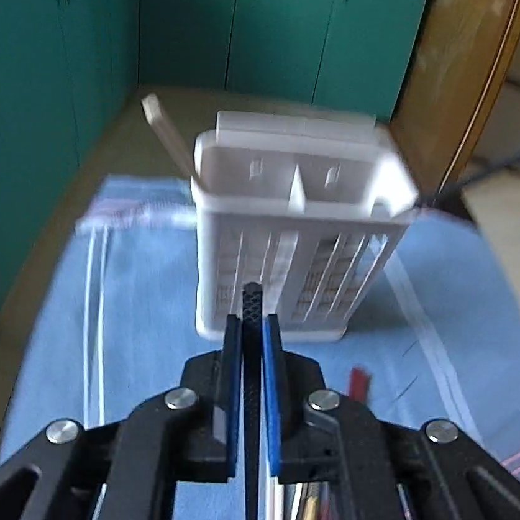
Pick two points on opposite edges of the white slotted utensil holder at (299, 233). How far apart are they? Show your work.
Physical size ≈ 13.9 cm
Edges: (196, 225), (406, 228)
Size in the image = sqrt((406 - 196)^2 + (228 - 225)^2) = 210 px
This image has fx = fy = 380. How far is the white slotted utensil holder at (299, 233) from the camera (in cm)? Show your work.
Depth = focal length * physical size / size in the image = 380 * 13.9 / 210 = 25.2 cm
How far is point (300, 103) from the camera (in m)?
1.821
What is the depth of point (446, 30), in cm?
131.2
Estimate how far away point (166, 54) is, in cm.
165.4
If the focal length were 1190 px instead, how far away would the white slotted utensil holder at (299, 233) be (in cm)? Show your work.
Depth = focal length * physical size / size in the image = 1190 * 13.9 / 210 = 78.8 cm
